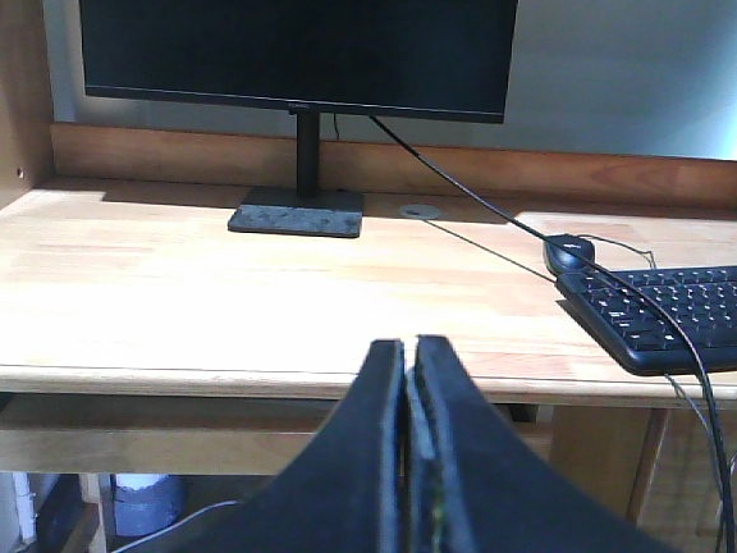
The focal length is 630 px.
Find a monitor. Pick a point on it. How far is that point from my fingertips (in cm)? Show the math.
Where the fingertips would meet: pixel (410, 382), depth: about 12.0 cm
Monitor: pixel (300, 22), depth: about 80.3 cm
Forward = object depth - fingertip depth = 80.3 - 12.0 = 68.3 cm
Right of the fingertips: about -13.8 cm
Down from the fingertips: about -28.5 cm
Total distance = sqrt(forward^2 + right^2 + down^2) = sqrt(68.3^2 + (-13.8)^2 + (-28.5)^2) = 75.3 cm
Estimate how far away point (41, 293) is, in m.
0.649
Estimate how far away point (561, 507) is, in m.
0.067
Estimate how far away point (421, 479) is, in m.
0.084
